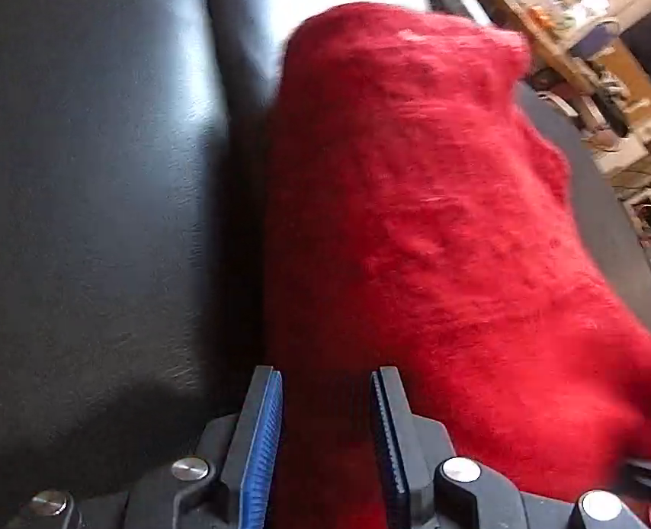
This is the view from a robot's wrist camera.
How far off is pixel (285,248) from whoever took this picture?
Around 16.4 cm.
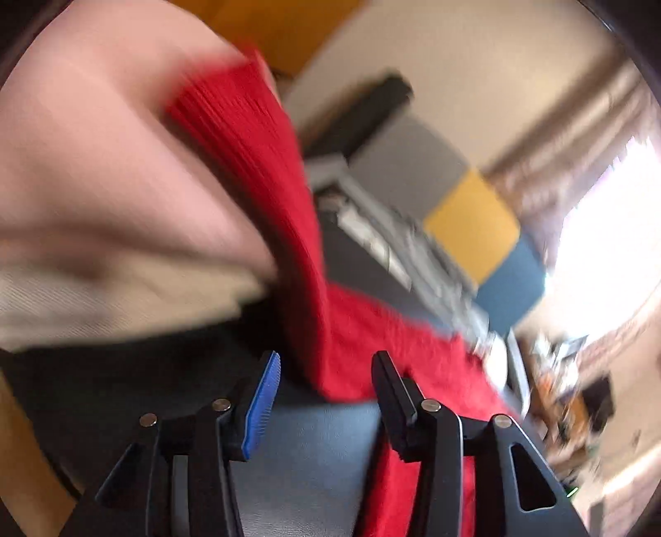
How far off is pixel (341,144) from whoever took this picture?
Around 95.0 cm.
